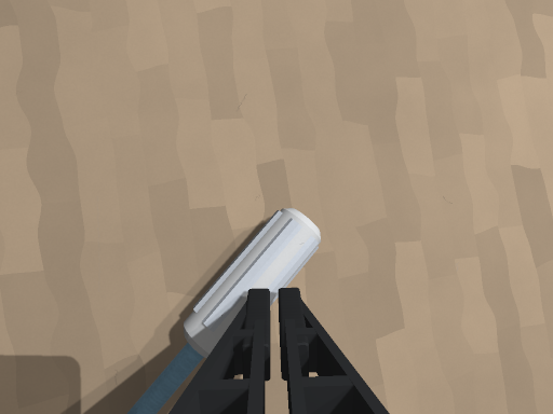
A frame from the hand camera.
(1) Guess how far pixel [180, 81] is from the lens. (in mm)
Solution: The camera is 156 millimeters from pixel [180, 81].
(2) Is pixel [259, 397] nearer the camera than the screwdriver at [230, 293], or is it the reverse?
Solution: Looks like pixel [259, 397].
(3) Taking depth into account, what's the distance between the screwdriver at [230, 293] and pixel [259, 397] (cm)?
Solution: About 5.7 centimeters apart.
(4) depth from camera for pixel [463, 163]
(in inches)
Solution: I'd estimate 7.0 inches.
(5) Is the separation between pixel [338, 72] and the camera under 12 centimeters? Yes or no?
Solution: No.
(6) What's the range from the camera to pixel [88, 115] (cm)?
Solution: About 14.8 centimeters.
